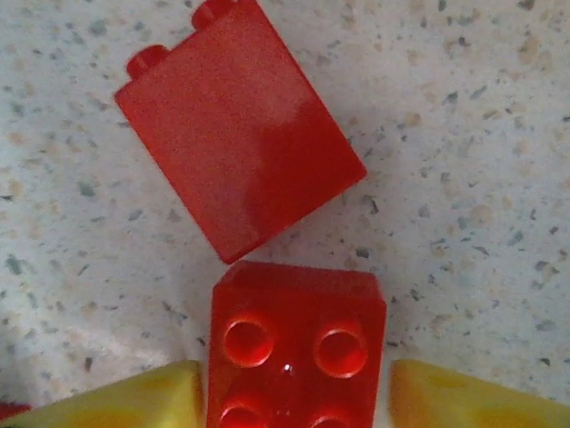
### Pixel (228, 340) from pixel (527, 221), distance (inches)? Just the number.
2.6

### Could you tell me how far apart pixel (31, 47) and pixel (152, 40) really are (inches)? Just the number.
1.1

### How far away does pixel (191, 115) sit from the point where this was shot (inches)? Just the number.
3.1

### Report the point-to-point distance between pixel (191, 115) and pixel (468, 290). Report lengths in inches. Just the number.
2.7

### Farther one, pixel (228, 340) or pixel (31, 47)?
pixel (31, 47)

### Work out how far pixel (152, 40) is from the camera's viewpoint. Report lengths in inches. Just the number.
3.7

### Distance from camera to pixel (527, 221): does it exceed 1 in?
Yep

### Let me know the depth of pixel (115, 374). Report lengths in inches. Just the number.
4.1

